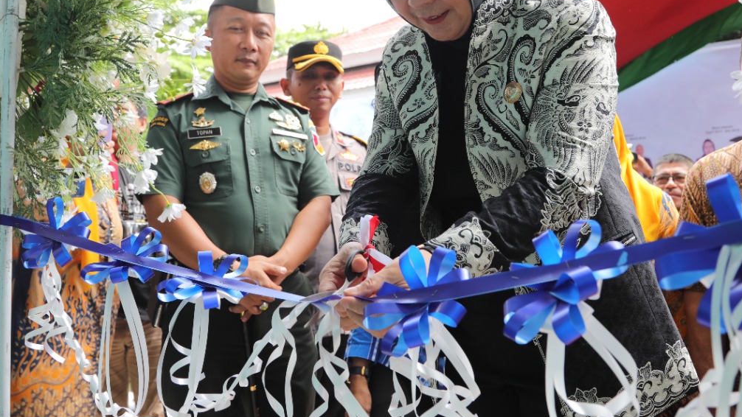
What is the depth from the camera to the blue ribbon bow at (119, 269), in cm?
176.8
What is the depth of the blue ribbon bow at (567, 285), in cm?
106.2
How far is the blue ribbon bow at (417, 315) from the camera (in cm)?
124.0
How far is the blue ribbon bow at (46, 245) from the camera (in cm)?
186.9
